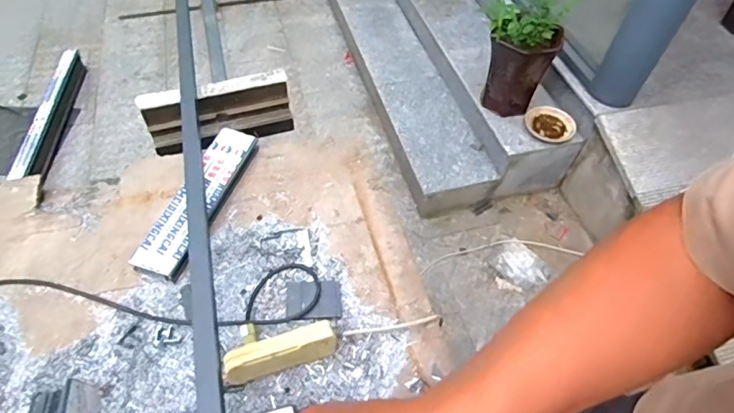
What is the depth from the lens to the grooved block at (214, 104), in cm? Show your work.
Edge pixels: (146, 126), (289, 99)
Actual size across the view ~ 31.3 cm
Apparent size = sqrt((289 - 146)**2 + (126 - 99)**2) = 146 px
Focal length ~ 480 px
Distance from the camera = focal length * actual size / apparent size = 480 * 31.3 / 146 = 102.9 cm
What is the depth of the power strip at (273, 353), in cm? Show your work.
Edge pixels: (222, 372), (336, 335)
Actual size across the view ~ 18.0 cm
Apparent size = sqrt((336 - 222)**2 + (372 - 335)**2) = 120 px
Distance from the camera = focal length * actual size / apparent size = 480 * 18.0 / 120 = 72.0 cm
